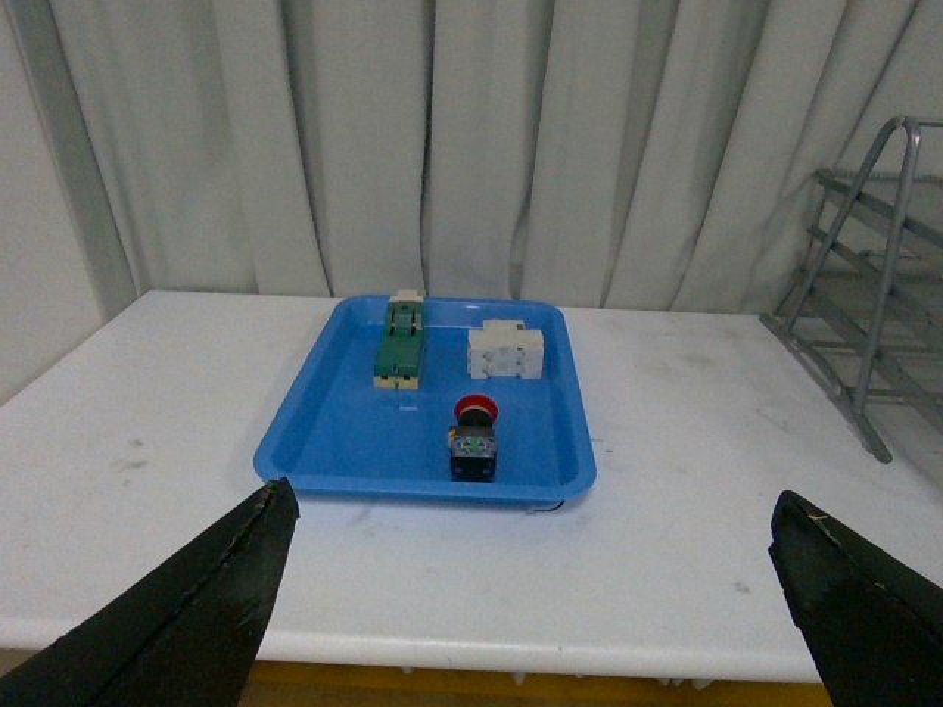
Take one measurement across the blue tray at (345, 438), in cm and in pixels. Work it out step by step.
Actual size ≈ 26.1 cm
Edge pixels: (287, 393), (580, 405)
Size in the image = √((580 − 287)² + (405 − 393)²) = 293 px
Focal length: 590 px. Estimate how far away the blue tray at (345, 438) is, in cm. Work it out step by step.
Distance from the camera = focal length × actual size / size in the image = 590 × 26.1 / 293 = 52.6 cm
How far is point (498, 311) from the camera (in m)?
0.692
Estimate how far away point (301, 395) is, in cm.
51.9
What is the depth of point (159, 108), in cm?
62.2
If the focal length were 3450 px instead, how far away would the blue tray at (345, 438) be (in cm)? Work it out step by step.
Distance from the camera = focal length × actual size / size in the image = 3450 × 26.1 / 293 = 307.3 cm
